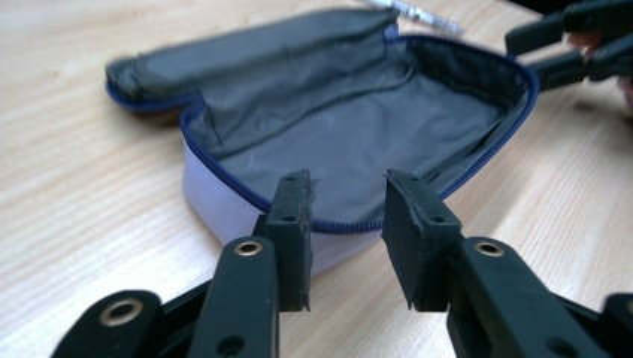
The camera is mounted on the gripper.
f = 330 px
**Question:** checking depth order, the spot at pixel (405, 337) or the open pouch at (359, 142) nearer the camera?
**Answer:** spot at pixel (405, 337)

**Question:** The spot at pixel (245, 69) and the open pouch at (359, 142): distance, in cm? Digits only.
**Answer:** 8.9

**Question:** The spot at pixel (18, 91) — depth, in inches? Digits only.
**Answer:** 8.4

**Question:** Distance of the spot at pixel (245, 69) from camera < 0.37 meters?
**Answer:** yes

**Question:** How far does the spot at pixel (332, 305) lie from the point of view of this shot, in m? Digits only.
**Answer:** 0.148

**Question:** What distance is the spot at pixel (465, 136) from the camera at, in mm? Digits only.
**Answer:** 222

